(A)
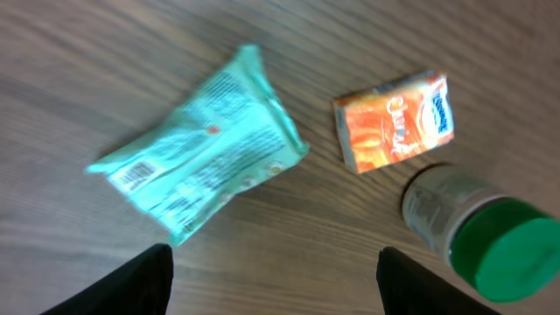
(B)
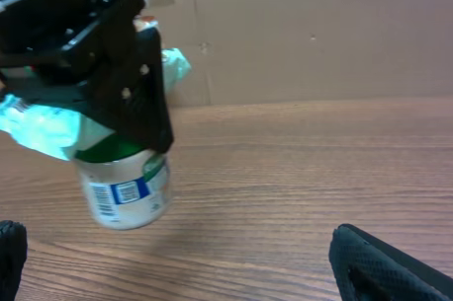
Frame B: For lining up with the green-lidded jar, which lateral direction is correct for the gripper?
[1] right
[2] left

[2] left

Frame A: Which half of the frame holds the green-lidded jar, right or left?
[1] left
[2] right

[2] right

